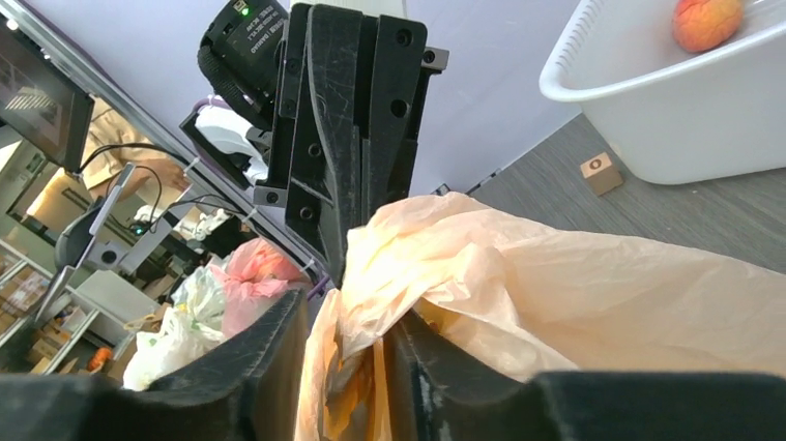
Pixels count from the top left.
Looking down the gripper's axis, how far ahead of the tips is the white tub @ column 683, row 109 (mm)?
roughly 224 mm
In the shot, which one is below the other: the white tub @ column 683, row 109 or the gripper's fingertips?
the gripper's fingertips
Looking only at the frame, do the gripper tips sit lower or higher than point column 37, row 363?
higher
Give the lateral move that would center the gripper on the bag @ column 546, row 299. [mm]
right 57 mm
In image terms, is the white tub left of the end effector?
no
